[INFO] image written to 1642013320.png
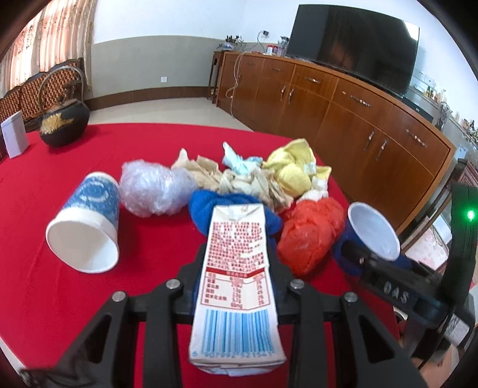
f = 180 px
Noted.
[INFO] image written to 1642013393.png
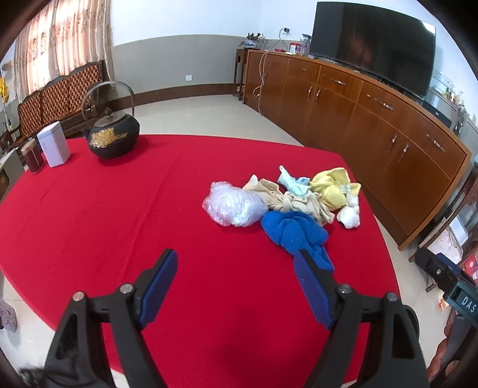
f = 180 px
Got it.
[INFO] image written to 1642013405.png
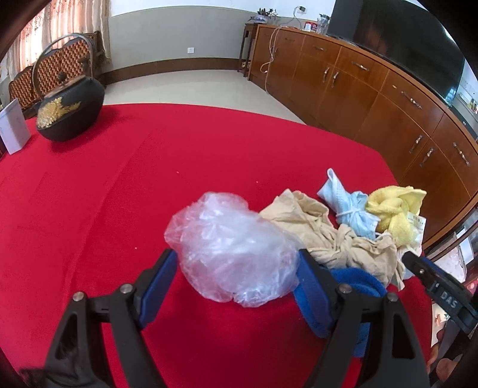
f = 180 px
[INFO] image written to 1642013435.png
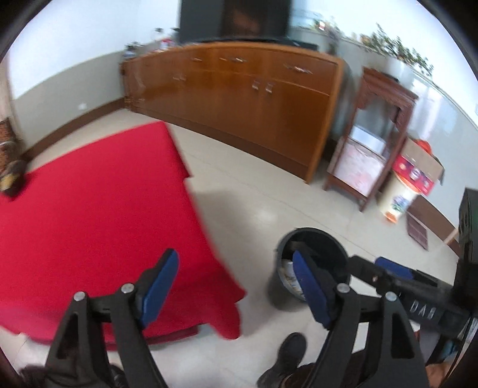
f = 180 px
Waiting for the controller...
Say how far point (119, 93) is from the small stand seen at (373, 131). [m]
around 3.090 m
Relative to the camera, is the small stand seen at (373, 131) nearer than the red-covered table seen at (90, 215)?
no
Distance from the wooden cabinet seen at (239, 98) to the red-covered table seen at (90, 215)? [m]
around 1.051 m
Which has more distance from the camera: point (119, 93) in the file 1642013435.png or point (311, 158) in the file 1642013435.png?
point (119, 93) in the file 1642013435.png
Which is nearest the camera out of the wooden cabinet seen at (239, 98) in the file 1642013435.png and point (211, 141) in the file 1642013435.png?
the wooden cabinet seen at (239, 98) in the file 1642013435.png
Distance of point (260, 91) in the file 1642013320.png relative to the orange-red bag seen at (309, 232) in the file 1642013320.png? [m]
around 1.587 m
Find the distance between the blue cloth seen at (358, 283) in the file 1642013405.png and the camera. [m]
around 0.103 m
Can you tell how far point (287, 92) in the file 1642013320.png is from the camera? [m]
around 1.132 m
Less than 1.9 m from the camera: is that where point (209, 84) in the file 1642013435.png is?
yes
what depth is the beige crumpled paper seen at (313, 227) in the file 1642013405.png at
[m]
around 0.133 m
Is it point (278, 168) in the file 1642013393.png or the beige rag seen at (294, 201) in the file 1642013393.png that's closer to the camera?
the beige rag seen at (294, 201) in the file 1642013393.png
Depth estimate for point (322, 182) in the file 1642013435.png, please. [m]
around 1.085 m
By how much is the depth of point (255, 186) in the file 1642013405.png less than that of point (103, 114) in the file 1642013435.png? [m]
1.767 m
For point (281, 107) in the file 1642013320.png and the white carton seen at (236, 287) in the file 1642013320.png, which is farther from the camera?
point (281, 107) in the file 1642013320.png
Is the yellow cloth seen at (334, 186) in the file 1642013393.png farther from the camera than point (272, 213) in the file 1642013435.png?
no
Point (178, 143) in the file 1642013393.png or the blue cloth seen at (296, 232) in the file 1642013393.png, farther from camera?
point (178, 143) in the file 1642013393.png
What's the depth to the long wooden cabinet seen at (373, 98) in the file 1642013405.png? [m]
around 0.661 m
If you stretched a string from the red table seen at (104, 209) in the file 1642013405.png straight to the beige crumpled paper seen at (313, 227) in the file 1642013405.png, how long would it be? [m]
around 0.188 m
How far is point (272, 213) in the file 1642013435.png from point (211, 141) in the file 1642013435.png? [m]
around 0.791 m
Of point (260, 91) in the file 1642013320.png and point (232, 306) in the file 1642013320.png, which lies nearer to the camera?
point (232, 306) in the file 1642013320.png
